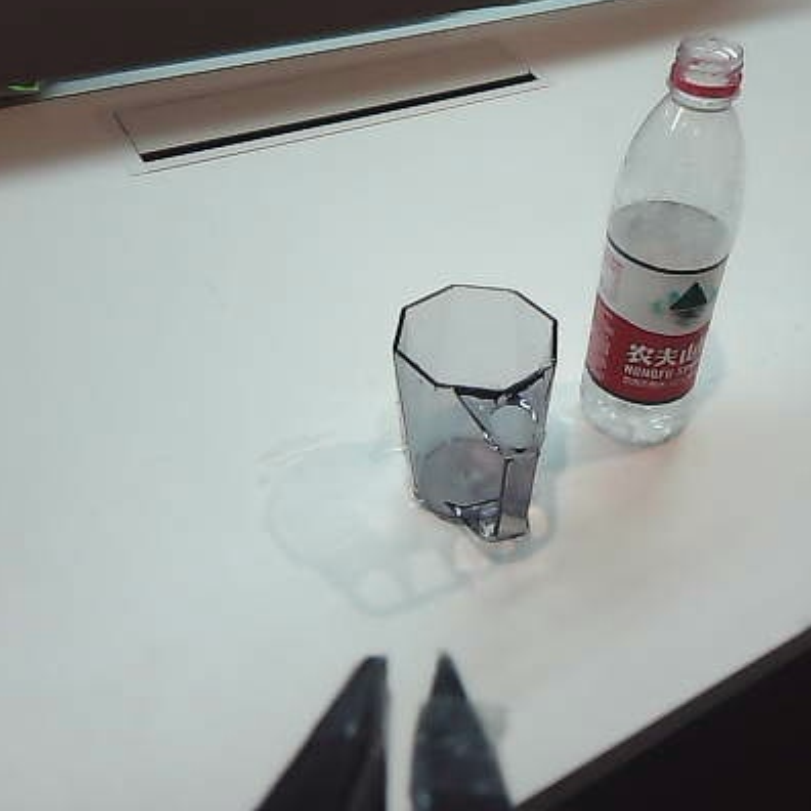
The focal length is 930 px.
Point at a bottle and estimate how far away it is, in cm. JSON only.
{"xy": [676, 201], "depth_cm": 44.1}
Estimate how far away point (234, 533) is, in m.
0.47
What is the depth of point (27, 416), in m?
0.53
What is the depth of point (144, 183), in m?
0.72
